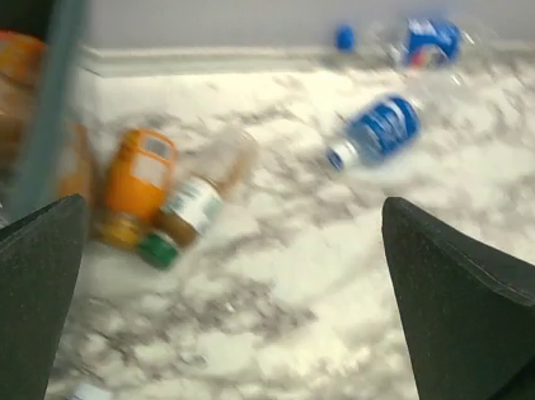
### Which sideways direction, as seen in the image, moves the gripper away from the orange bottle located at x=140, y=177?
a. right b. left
a

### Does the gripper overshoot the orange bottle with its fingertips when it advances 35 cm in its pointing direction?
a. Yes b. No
a

